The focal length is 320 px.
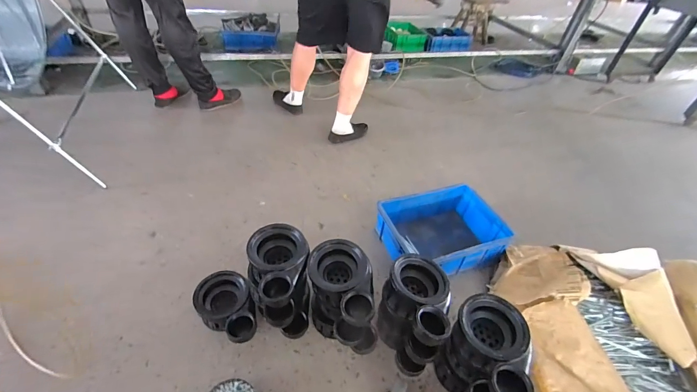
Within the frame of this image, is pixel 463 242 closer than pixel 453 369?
No

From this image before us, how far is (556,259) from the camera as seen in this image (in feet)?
3.482

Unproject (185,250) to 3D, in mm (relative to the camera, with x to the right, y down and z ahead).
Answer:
(-547, 183, 1057)

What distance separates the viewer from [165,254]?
103.6 centimetres

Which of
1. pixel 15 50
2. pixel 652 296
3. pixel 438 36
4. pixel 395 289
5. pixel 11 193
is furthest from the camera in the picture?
pixel 438 36

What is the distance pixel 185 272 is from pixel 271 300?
0.479 m

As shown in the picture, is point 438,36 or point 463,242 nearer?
point 463,242

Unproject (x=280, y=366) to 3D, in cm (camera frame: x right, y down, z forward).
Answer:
(-17.8, 44.4, 82.3)

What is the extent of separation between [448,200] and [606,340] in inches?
23.92

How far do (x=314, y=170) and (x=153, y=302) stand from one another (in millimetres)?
778

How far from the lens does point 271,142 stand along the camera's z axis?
153.8 centimetres

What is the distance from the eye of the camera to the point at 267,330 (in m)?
0.882

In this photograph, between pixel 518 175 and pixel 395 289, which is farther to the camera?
pixel 518 175

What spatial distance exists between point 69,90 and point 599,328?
101.28 inches

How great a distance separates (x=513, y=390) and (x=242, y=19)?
250.3 cm

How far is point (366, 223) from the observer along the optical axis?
4.044 ft

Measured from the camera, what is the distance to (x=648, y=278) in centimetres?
91.5

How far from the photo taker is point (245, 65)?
2136 mm

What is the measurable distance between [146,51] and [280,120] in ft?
2.216

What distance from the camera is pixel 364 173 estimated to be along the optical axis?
143.1cm

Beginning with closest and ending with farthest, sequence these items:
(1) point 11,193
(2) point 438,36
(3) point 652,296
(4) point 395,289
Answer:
(4) point 395,289, (3) point 652,296, (1) point 11,193, (2) point 438,36

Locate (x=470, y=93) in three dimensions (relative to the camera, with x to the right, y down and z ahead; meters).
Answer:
(0.826, -0.693, 2.127)

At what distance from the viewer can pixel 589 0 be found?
2.137m
